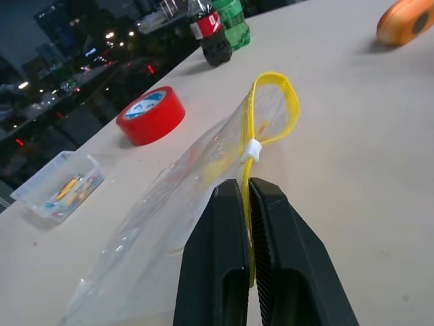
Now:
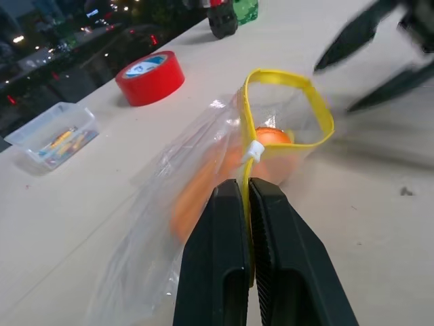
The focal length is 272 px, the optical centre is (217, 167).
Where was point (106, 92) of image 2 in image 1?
[108, 134]
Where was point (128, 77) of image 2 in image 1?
[129, 118]
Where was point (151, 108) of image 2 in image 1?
[154, 146]
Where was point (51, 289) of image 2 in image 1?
out of view
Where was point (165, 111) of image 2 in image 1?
[169, 149]
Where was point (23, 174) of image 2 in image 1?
[31, 228]
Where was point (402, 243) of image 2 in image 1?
out of view
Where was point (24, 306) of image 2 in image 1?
out of view
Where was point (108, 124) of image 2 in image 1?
[112, 167]
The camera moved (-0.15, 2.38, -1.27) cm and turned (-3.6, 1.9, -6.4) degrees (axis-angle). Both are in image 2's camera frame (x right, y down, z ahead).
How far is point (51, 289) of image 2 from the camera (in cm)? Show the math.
Same point in image 1: out of view, so can't triangulate
Depth ~ 21.2 cm
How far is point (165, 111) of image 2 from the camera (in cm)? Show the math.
Same point in image 1: (169, 149)
Lens distortion: small
Without the rotation = (169, 149) rotated by (3.6, -1.9, 6.4) degrees = (163, 126)
Parallax in y = 126 - 111 = 15 px
Pixels from centre = 126 - 167 = -41 px
Depth = (focal length * move down - pixels from centre * move ahead) / parallax = (272 * 2.38 - (-41) * (-1.27)) / 15 = (647.36 - 52.07) / 15 = 595.29 / 15 = 39.7 cm
